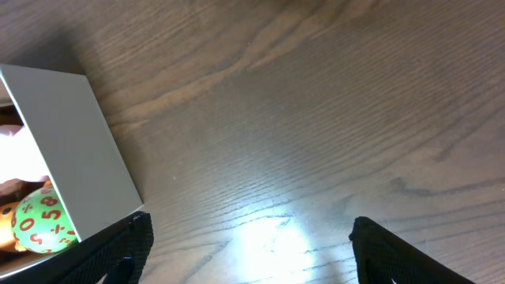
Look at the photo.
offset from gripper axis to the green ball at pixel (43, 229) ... 19.9 centimetres to the left / 10.8 centimetres down
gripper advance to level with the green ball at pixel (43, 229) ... 11.2 centimetres
